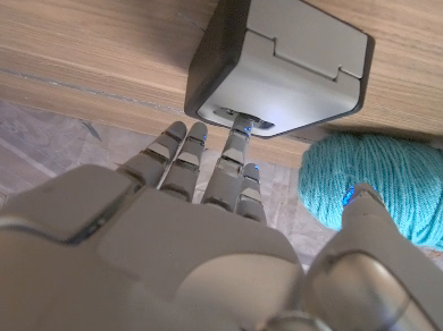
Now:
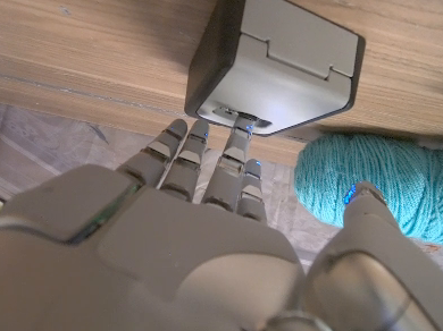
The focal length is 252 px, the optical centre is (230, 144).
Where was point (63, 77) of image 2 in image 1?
[50, 68]
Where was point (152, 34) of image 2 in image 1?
[147, 16]
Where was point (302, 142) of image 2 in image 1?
[306, 142]
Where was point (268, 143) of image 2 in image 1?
[269, 143]
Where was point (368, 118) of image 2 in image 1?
[382, 117]
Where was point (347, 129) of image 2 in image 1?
[357, 129]
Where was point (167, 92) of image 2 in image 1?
[164, 86]
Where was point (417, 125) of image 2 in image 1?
[435, 125]
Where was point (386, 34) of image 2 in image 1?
[422, 15]
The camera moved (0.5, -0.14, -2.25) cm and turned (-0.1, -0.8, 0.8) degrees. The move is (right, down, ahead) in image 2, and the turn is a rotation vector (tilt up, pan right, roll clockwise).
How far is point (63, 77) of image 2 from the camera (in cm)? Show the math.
Same point in image 1: (50, 68)
Lens distortion: small, but non-square pixels can throw off triangulation
Depth by eye ~ 33.0 cm
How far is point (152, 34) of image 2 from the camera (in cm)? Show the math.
Same point in image 1: (147, 16)
Lens distortion: small, but non-square pixels can throw off triangulation
Depth by eye ~ 18.9 cm
